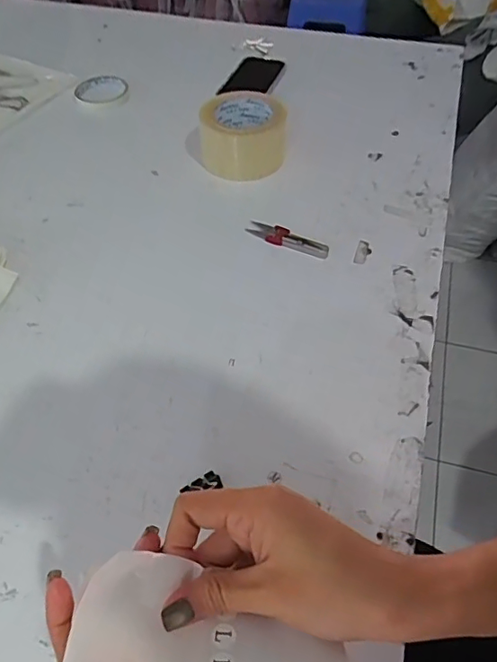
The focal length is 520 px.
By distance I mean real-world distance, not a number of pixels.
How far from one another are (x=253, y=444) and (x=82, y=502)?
15.5 centimetres

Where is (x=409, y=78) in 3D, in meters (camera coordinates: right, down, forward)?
(0.253, -0.395, 0.883)

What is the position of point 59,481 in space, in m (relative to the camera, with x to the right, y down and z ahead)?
(-0.161, 0.129, 0.422)

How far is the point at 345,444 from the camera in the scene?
455mm

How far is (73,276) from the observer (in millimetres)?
585

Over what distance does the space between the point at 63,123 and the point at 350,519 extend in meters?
0.657

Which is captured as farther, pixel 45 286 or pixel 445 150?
pixel 445 150

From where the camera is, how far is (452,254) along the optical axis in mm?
1762

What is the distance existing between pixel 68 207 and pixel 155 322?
230 millimetres

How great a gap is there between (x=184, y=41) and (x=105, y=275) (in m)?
0.552

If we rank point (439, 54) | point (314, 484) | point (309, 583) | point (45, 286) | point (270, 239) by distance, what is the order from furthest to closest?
point (439, 54) > point (270, 239) > point (45, 286) > point (314, 484) > point (309, 583)

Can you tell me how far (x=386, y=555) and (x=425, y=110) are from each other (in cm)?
76.4

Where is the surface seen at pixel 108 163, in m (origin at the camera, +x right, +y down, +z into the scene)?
(-0.191, -0.222, 0.717)

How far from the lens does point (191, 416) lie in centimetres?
47.0

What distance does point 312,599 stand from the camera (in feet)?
0.748

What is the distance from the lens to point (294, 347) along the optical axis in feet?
1.719

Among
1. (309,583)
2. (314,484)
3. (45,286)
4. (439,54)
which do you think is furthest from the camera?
(439,54)

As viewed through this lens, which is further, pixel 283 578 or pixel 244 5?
pixel 244 5

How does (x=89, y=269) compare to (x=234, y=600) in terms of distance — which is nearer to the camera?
(x=234, y=600)

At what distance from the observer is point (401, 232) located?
2.113 feet

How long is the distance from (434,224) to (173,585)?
546 millimetres

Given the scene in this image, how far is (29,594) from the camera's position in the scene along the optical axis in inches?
14.25

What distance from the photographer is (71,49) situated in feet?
3.149
